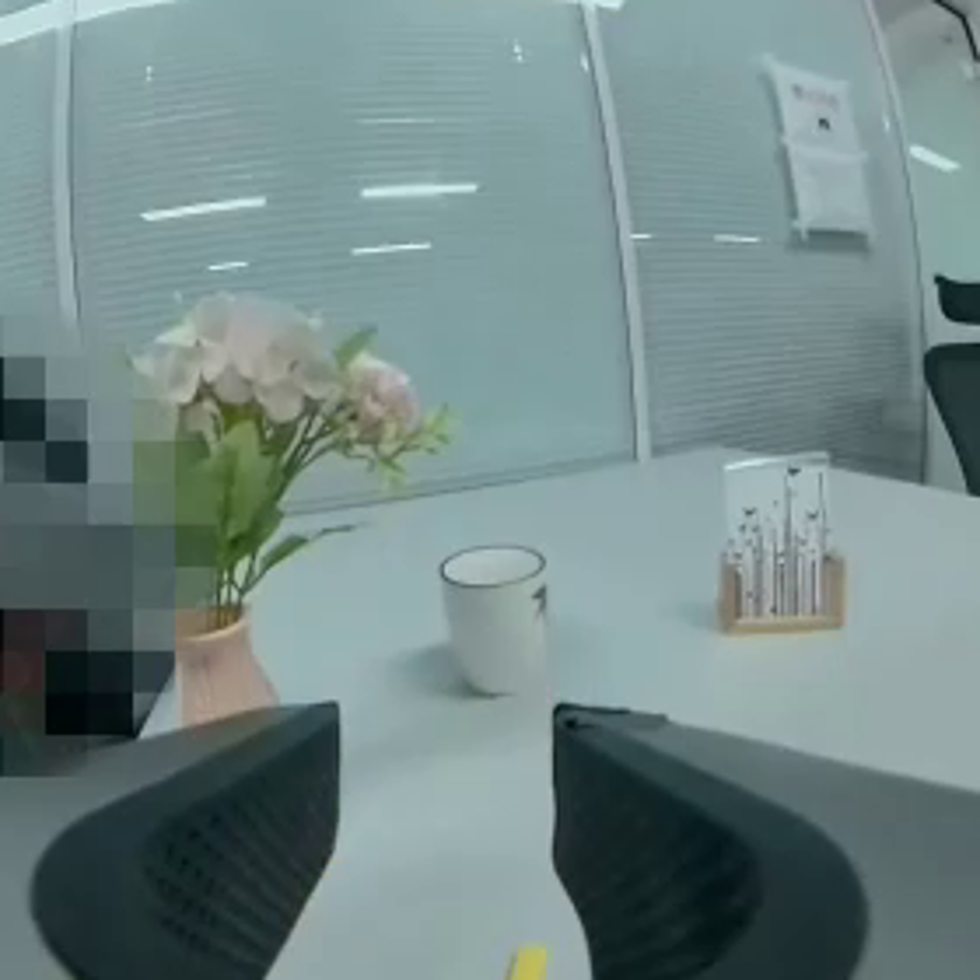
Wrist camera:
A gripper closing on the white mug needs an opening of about 3 inches.
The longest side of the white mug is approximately 4 inches.
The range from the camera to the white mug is 14 inches.
